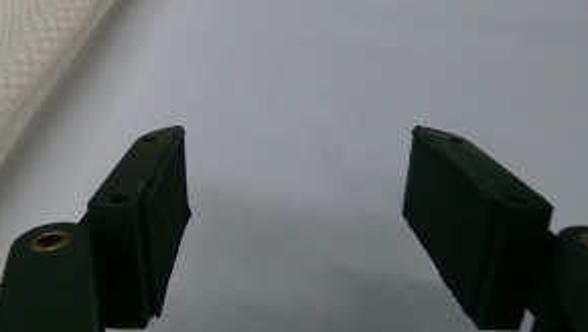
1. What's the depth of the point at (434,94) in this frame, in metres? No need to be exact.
around 0.17 m
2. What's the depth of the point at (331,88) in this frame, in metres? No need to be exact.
around 0.17 m
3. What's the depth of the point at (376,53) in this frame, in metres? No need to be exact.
around 0.18 m
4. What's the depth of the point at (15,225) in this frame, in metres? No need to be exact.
around 0.13 m
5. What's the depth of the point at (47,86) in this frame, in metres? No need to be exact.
around 0.15 m
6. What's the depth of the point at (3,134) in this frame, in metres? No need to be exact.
around 0.13 m
